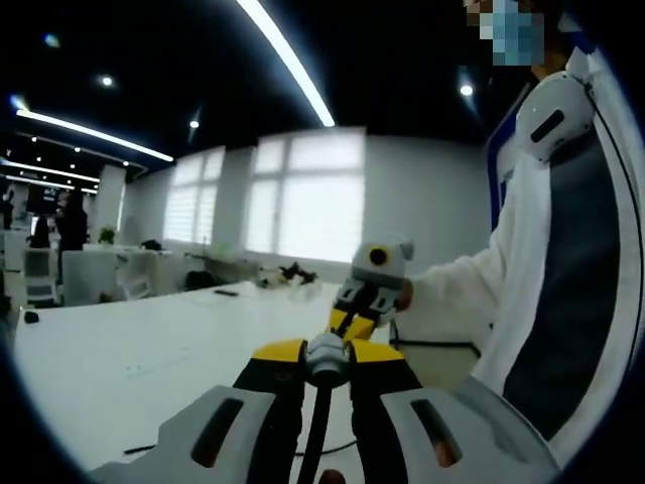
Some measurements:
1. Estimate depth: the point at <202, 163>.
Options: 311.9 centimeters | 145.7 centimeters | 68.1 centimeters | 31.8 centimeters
311.9 centimeters
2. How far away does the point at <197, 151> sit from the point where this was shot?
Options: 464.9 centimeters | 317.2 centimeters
317.2 centimeters
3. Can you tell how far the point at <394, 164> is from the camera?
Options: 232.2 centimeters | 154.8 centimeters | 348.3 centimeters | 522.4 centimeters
232.2 centimeters
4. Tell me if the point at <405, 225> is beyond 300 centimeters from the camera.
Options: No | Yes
No
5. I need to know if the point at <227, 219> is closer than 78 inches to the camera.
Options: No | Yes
No
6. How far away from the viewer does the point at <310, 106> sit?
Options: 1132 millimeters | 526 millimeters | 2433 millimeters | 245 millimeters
2433 millimeters
